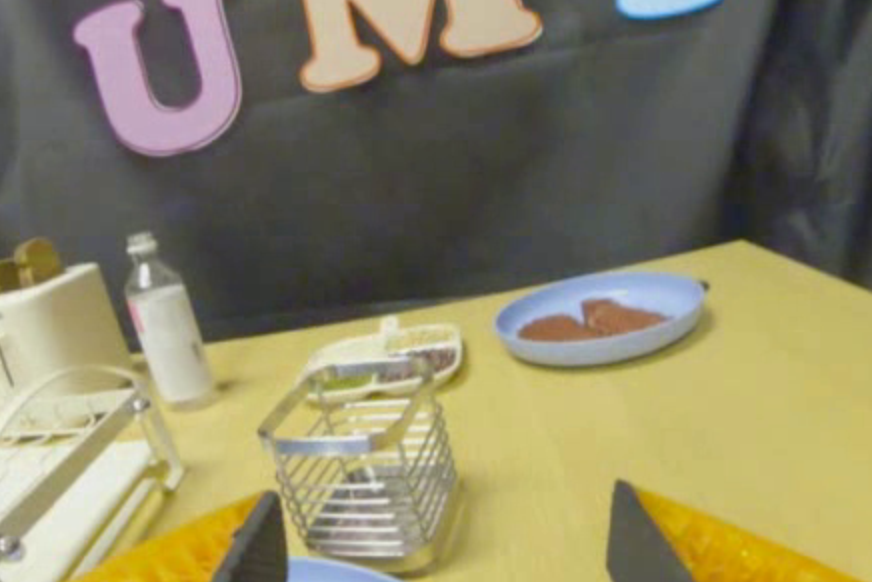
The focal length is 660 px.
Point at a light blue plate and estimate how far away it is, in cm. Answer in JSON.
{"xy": [653, 293], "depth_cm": 62.4}
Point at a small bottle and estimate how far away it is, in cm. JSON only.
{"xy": [157, 293], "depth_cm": 57.8}
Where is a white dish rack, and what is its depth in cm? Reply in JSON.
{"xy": [5, 513], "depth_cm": 23.8}
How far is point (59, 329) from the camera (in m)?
0.574
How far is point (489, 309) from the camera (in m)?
0.719
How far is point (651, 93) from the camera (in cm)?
85.1
